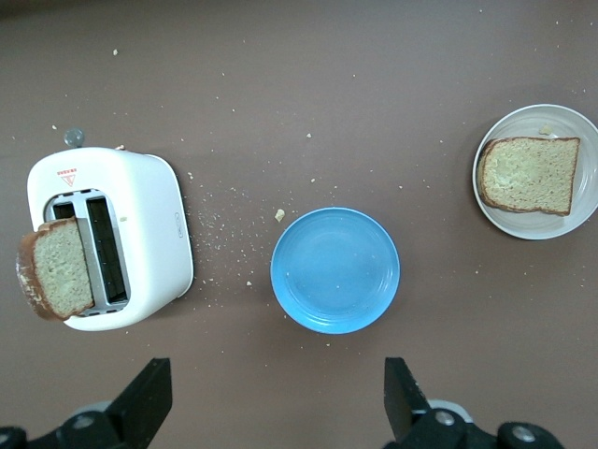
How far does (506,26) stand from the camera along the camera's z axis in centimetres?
53.6

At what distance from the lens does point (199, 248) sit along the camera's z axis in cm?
58.6

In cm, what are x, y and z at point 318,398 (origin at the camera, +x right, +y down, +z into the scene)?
(2.7, 28.3, 60.2)

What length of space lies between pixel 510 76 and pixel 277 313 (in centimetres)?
51.5

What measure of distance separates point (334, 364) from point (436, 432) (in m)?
0.526

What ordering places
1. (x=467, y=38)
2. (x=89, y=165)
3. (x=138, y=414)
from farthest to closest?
(x=467, y=38) → (x=89, y=165) → (x=138, y=414)

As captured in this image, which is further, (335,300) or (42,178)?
(335,300)

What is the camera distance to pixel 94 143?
1.892ft

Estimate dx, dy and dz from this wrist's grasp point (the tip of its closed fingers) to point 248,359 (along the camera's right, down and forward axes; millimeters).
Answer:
(-80, 156, 437)

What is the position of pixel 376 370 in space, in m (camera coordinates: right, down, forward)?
(0.122, 0.234, 0.594)

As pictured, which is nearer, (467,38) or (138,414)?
(138,414)

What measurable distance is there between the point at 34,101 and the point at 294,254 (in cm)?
48.4

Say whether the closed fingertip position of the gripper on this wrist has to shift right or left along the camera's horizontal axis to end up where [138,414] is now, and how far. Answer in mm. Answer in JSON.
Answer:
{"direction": "left", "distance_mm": 44}

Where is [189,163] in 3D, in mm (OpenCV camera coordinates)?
(-179, -104, 574)

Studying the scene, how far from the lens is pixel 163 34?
0.556m

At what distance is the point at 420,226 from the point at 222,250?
0.316 metres

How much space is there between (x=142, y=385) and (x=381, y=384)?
546mm

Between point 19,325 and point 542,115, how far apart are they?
90.9 cm

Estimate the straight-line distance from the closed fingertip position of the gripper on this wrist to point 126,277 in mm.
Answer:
330

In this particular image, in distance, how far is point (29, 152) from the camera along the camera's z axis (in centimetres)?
58.2

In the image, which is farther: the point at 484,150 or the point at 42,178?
the point at 484,150

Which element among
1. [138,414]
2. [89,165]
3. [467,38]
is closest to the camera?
[138,414]

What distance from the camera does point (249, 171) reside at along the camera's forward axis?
57.1 centimetres

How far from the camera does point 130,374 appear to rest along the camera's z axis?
0.612m

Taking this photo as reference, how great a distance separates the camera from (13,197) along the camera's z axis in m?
0.591

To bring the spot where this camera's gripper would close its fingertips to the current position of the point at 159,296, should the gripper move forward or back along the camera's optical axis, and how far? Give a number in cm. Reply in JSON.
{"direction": "forward", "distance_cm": 30.0}

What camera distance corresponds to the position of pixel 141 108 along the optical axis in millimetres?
568
